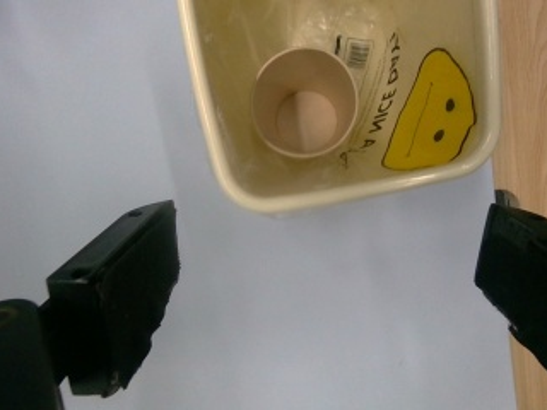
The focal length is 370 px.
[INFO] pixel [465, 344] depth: 15 inches
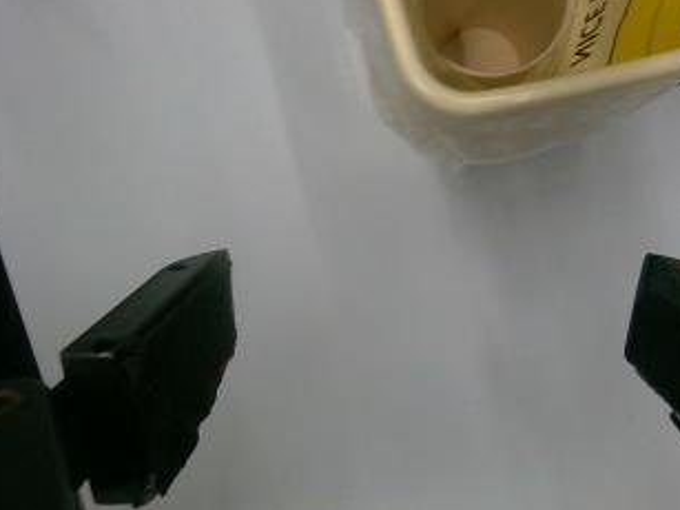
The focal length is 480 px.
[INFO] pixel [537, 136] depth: 9 inches
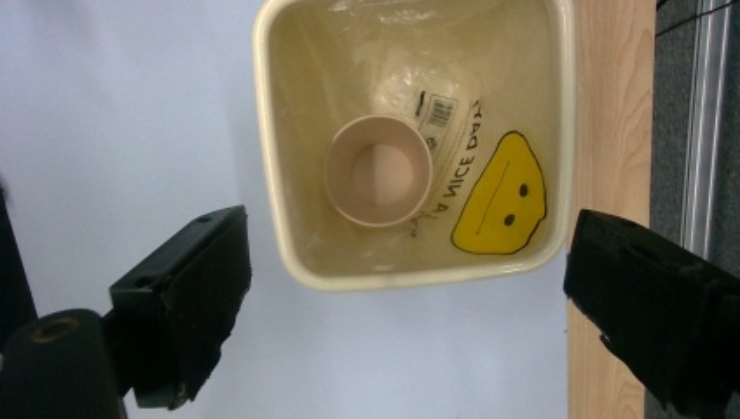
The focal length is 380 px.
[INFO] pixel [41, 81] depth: 12 inches
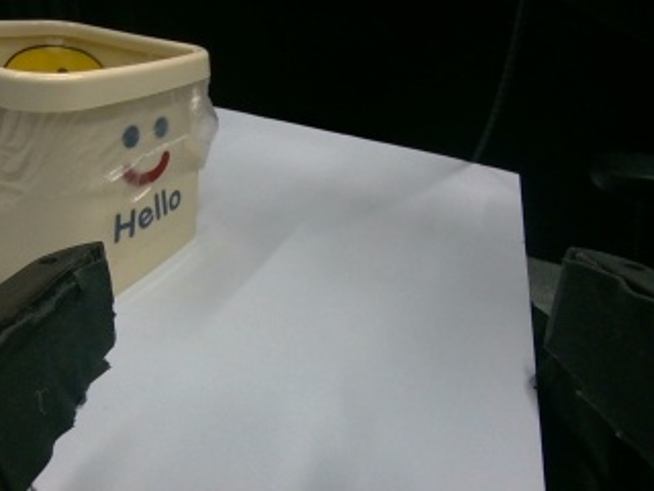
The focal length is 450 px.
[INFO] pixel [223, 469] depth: 8 inches
